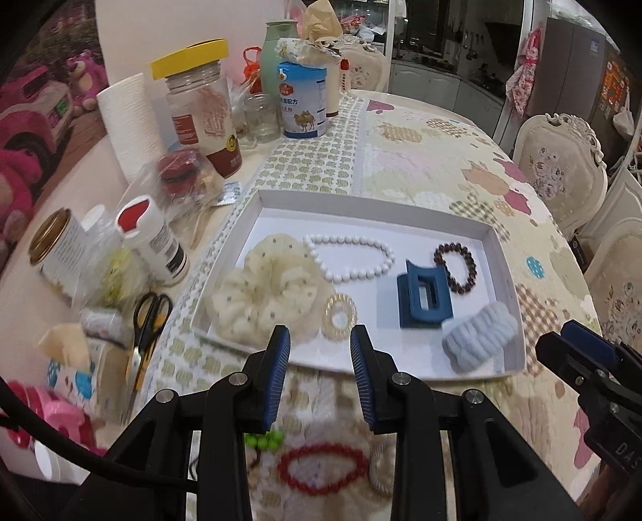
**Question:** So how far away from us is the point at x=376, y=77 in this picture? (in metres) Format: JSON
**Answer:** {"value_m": 1.114}

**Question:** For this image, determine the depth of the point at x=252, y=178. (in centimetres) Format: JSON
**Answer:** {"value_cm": 39.6}

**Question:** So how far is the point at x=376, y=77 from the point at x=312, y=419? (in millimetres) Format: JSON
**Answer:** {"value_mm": 1607}

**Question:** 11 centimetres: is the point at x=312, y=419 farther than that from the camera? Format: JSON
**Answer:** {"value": true}

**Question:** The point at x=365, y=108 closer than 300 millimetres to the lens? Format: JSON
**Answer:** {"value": false}

